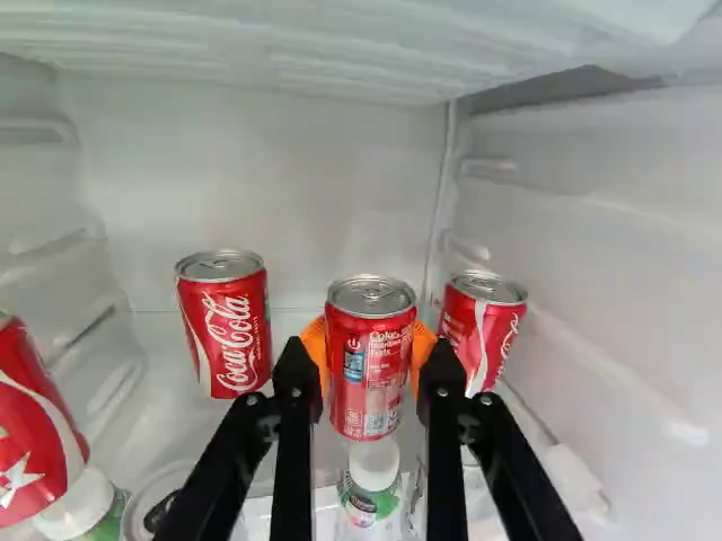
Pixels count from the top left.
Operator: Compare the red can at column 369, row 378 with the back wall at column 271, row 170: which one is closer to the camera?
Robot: the red can
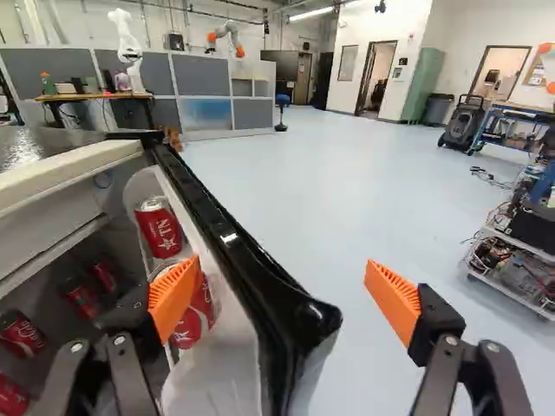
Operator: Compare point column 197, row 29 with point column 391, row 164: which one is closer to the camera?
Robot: point column 391, row 164
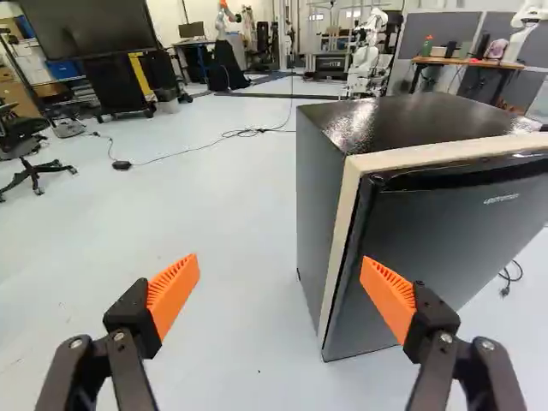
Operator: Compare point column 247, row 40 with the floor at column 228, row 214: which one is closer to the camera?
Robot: the floor at column 228, row 214
